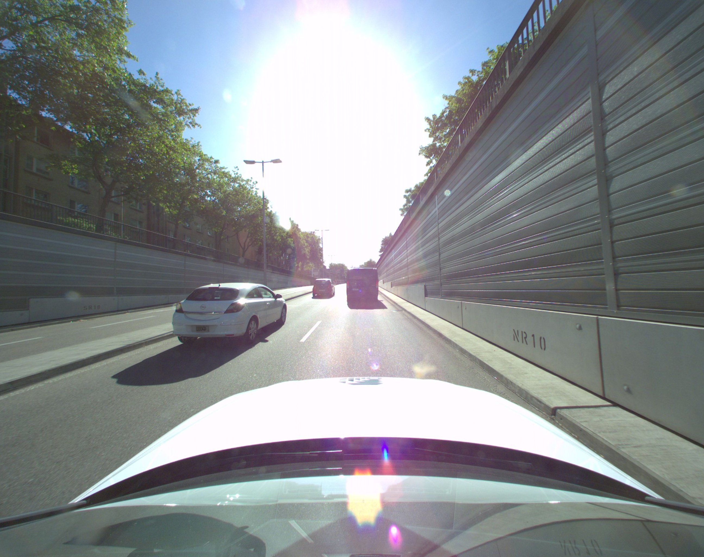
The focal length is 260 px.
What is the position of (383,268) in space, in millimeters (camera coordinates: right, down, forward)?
(3080, -924, 30389)

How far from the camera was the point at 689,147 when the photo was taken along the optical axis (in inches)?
84.1

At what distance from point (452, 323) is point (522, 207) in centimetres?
428

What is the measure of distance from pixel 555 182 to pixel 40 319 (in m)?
18.6

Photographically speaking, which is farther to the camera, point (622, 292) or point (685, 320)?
point (622, 292)

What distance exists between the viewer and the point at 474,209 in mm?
6115

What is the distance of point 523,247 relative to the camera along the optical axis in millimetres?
4328

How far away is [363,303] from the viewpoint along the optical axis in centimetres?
1571

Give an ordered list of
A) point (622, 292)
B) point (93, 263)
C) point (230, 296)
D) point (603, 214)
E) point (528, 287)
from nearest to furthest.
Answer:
point (622, 292), point (603, 214), point (528, 287), point (230, 296), point (93, 263)

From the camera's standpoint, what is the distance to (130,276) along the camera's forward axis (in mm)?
16223

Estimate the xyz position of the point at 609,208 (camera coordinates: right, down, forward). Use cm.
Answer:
(272, -73, 284)

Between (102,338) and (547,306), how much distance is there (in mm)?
10629

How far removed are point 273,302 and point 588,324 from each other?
7039 millimetres

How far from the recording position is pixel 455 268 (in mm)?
7369

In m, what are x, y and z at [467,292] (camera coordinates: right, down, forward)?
(2.79, 0.39, 6.68)

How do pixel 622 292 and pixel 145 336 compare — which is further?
pixel 145 336

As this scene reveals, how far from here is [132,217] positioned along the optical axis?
3288cm

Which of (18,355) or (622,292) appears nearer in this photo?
(622,292)

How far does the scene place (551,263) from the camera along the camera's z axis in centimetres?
373

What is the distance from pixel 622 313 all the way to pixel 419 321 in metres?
6.49

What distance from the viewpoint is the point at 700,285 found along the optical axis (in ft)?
6.85

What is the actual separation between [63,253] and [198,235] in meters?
36.5

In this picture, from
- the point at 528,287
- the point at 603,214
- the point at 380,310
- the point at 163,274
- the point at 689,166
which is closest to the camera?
the point at 689,166
